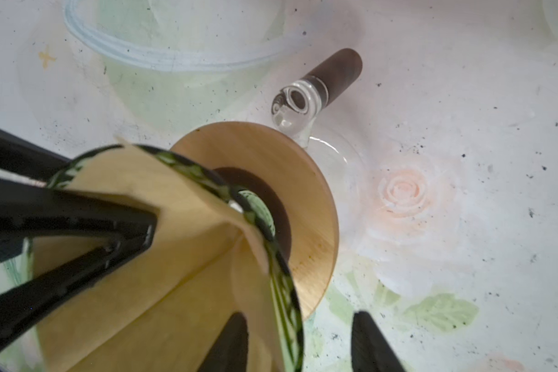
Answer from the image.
What lateral and vertical jog brings the TCP onto the line toward the wooden lid @ <250, 147>? (in cm) Reply in plain English. Answer: The gripper is lined up with the wooden lid @ <250, 147> once it moves 2.0 centimetres to the left and 2.7 centimetres up.
Tell me how much farther the gripper must advance to line up with the wooden lid @ <250, 147>. (in cm) Reply in plain English. Answer: Measured along the approach axis, the fingertips are short of the wooden lid @ <250, 147> by 6.4 centimetres.
